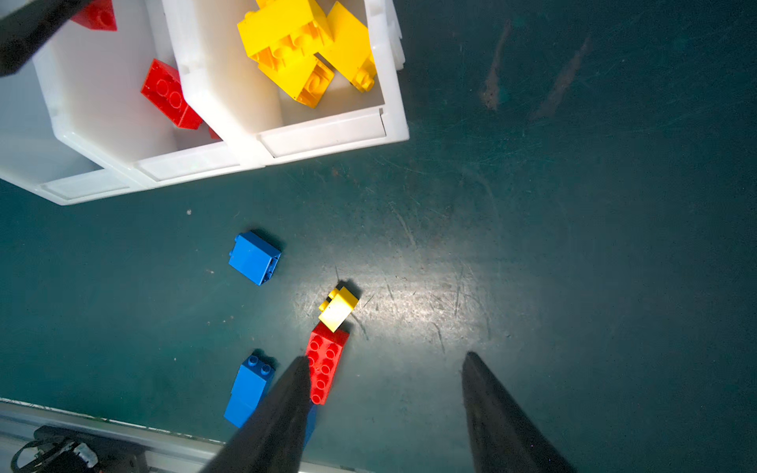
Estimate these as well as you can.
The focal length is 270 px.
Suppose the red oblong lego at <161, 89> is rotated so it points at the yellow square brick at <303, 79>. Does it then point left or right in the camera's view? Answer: Right.
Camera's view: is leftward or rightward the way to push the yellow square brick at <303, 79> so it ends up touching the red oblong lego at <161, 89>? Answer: Leftward.
